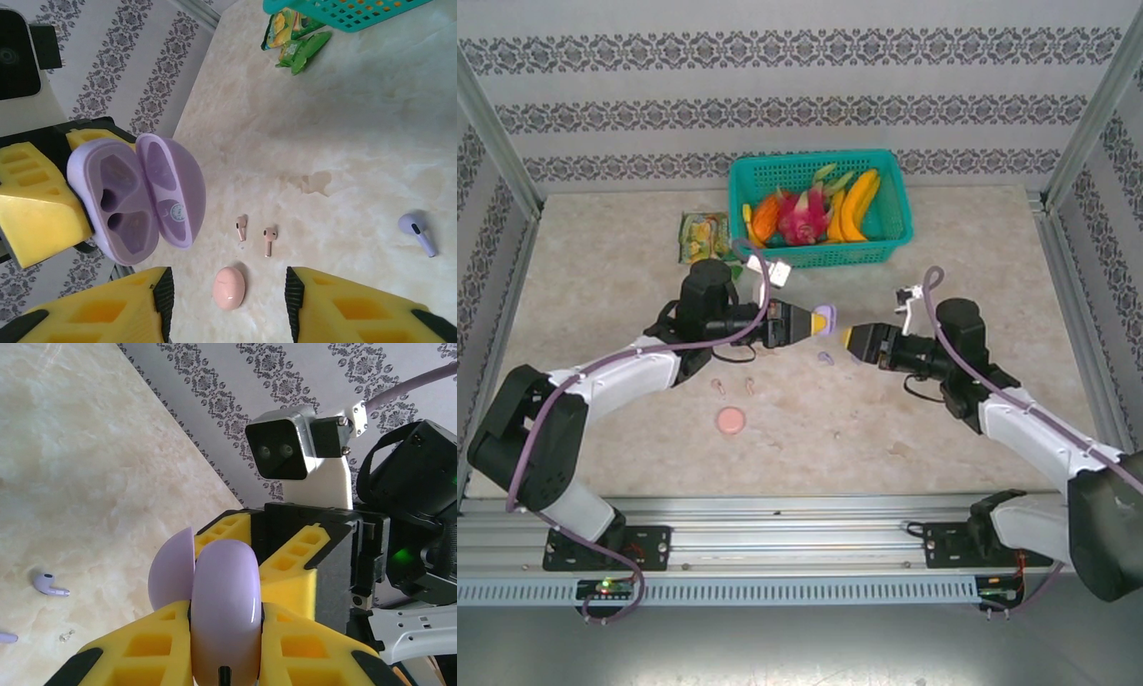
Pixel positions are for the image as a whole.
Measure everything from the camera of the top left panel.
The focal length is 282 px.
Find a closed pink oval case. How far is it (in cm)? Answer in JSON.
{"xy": [229, 287], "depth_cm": 32.3}
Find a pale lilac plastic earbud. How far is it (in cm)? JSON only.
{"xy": [417, 230], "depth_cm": 19.4}
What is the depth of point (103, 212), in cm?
9.8
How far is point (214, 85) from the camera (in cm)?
63.3
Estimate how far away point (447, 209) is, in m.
0.195
